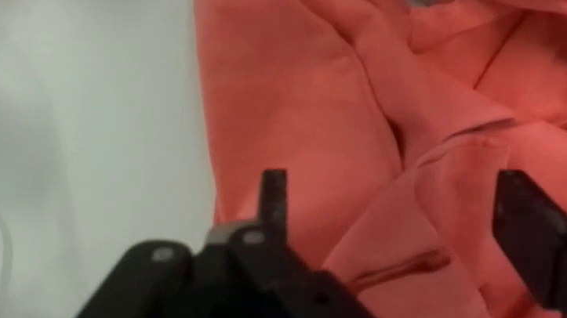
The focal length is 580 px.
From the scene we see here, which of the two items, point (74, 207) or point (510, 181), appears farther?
point (74, 207)

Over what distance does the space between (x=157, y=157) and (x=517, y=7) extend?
173mm

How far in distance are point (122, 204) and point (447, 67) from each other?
170 mm

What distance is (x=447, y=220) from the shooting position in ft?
0.681

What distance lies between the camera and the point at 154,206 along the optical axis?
28.8 centimetres

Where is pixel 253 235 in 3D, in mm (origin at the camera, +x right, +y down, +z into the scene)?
(-6, 16, 124)

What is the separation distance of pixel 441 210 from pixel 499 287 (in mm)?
37

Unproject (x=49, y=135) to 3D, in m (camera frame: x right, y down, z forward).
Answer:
(-0.117, -0.012, 0.287)

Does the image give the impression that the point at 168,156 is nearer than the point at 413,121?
No

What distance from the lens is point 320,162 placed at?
0.220 m

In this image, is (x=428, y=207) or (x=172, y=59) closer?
(x=428, y=207)

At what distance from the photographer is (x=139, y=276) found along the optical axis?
0.109 meters

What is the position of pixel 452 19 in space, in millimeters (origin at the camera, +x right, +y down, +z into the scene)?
(64, -53, 214)

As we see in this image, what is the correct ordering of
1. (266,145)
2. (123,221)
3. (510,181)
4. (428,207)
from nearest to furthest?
(510,181)
(428,207)
(266,145)
(123,221)

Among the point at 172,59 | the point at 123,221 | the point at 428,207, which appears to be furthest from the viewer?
the point at 123,221

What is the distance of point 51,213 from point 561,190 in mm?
238

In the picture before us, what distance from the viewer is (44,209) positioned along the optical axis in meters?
0.299

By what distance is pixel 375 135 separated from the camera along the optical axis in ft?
0.706

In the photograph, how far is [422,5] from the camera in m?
0.242

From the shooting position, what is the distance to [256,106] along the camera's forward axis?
22.5cm

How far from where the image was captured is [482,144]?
20.4cm

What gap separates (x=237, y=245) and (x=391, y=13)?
133 millimetres

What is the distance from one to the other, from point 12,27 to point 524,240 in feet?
0.803
